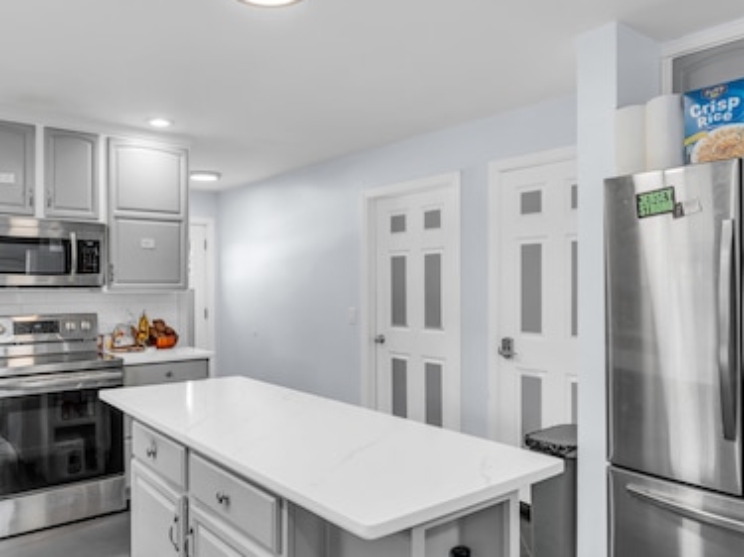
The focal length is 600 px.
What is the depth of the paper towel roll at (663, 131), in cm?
217.0
